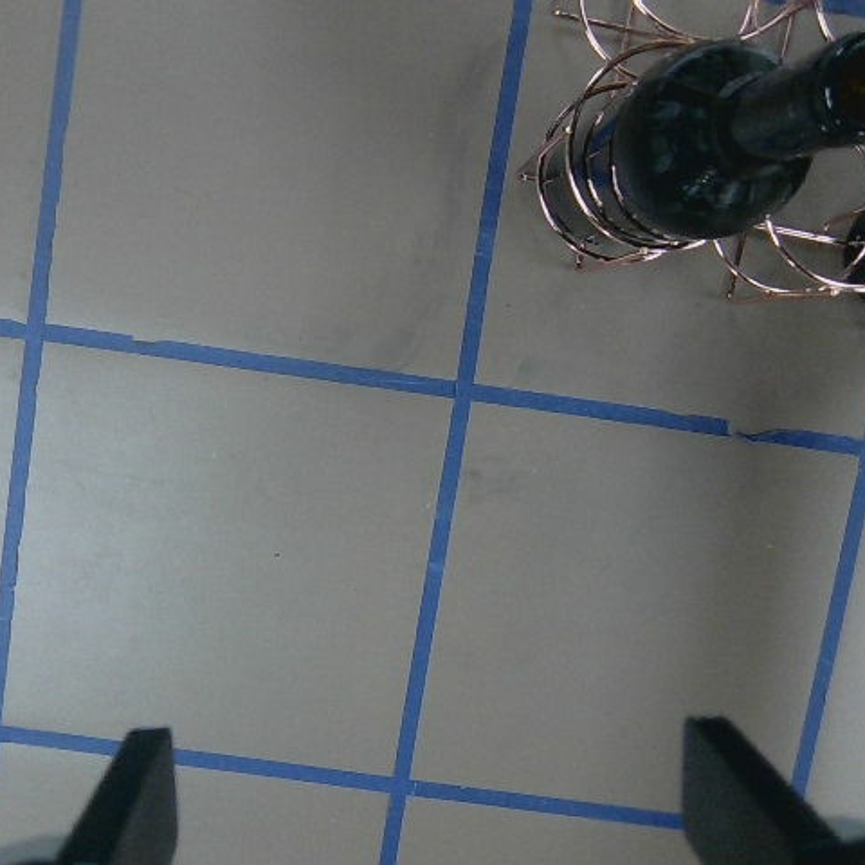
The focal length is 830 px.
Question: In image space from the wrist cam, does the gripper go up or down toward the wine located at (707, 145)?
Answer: up

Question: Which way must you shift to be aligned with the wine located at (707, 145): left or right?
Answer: right

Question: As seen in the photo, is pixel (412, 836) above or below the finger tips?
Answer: below

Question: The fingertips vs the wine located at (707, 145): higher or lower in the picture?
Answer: lower

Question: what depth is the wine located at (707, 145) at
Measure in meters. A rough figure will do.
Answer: 0.29 m

